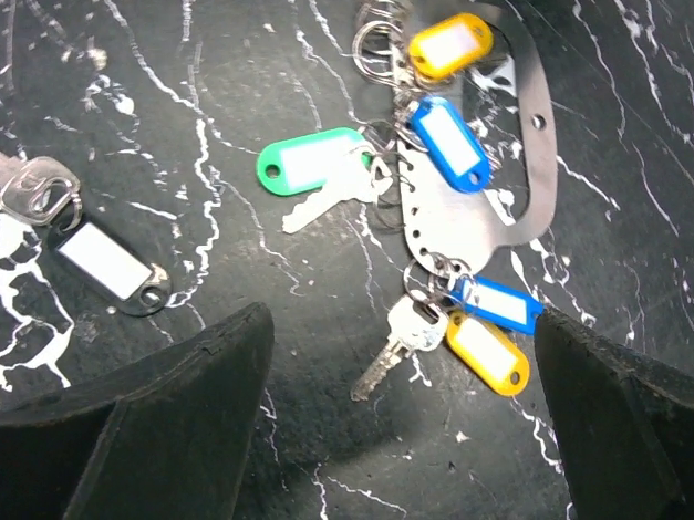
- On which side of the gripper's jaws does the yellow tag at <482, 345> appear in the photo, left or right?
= right
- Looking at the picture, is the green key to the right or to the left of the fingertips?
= left
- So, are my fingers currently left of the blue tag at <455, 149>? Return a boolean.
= true
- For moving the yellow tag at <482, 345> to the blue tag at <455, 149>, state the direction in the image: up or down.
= up
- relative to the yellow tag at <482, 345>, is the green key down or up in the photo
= up
